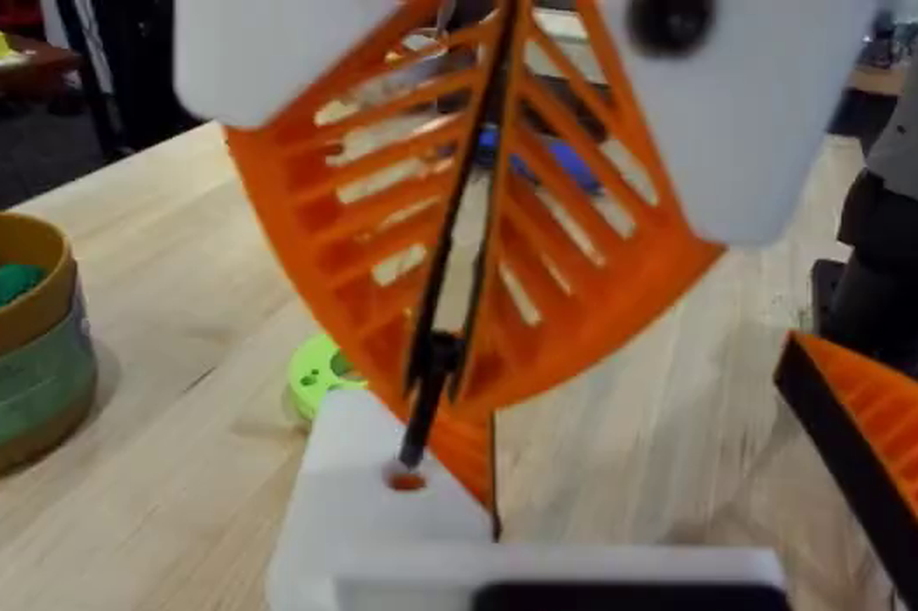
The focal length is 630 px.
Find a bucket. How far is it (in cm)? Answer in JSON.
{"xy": [6, 368], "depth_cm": 31.2}
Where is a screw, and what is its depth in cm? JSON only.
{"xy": [439, 354], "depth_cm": 14.2}
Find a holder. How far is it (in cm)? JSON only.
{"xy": [373, 507], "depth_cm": 10.7}
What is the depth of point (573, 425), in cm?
39.5
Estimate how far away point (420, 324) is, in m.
0.133
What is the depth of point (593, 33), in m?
0.099
